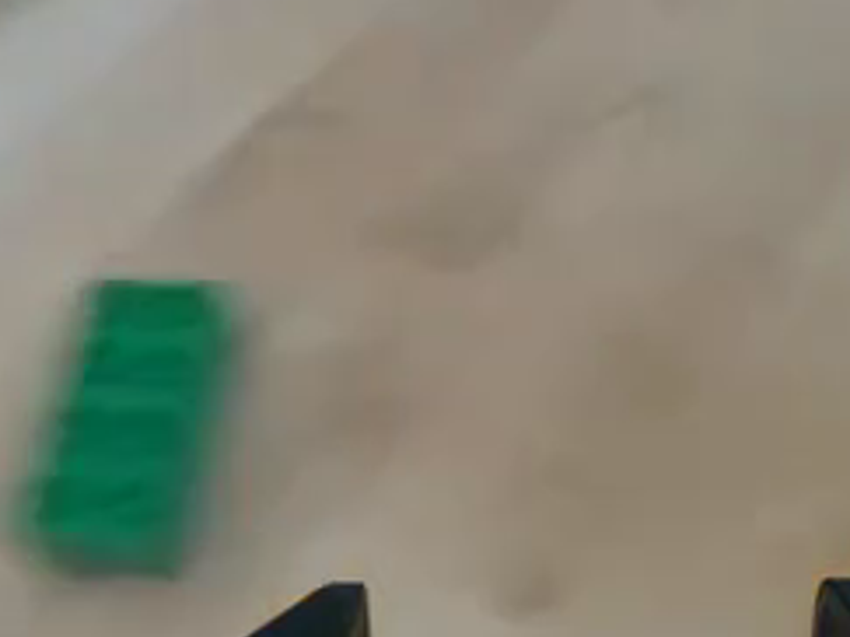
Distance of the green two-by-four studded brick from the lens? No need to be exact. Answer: 9in
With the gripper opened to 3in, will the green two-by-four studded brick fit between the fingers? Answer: Yes
